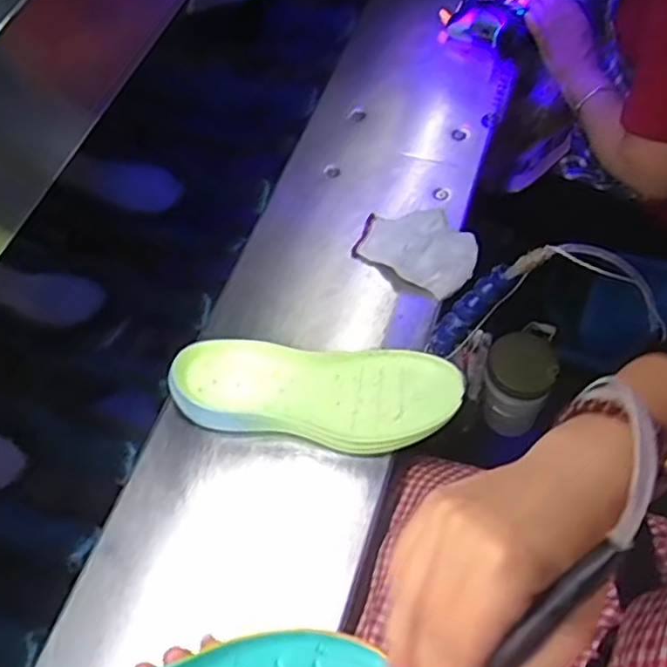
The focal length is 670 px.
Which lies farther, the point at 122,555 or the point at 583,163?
the point at 583,163

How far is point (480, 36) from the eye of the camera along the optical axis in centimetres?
92.3

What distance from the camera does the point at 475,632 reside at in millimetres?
248

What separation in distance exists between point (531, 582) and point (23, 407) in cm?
62.7

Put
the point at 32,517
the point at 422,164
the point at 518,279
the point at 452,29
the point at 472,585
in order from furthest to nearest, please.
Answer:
the point at 452,29 > the point at 422,164 > the point at 32,517 > the point at 518,279 > the point at 472,585

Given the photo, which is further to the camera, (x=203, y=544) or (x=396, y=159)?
(x=396, y=159)

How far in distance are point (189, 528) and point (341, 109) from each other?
0.568 metres

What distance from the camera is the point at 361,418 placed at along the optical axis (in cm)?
66.0

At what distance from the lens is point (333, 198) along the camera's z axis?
0.823 metres

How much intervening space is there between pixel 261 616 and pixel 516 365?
1.158 feet

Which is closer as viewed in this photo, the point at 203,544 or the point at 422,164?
the point at 203,544

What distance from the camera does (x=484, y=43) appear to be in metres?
0.926

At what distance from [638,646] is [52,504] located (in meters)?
0.590

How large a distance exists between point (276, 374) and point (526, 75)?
2.125ft

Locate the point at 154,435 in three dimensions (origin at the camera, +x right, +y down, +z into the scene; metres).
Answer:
(-0.175, 0.099, 0.668)

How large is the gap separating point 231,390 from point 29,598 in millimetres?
287

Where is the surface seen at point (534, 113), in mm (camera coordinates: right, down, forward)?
(333, -365, 1088)

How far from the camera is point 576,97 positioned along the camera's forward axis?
92.2 centimetres

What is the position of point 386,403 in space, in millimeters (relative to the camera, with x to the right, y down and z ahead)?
(53, 69, 664)

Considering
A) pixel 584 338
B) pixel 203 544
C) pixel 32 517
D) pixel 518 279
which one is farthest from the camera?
pixel 584 338

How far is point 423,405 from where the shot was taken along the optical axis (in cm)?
65.3

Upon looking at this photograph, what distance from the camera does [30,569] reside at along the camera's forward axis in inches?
27.48

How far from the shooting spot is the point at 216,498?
0.659 metres
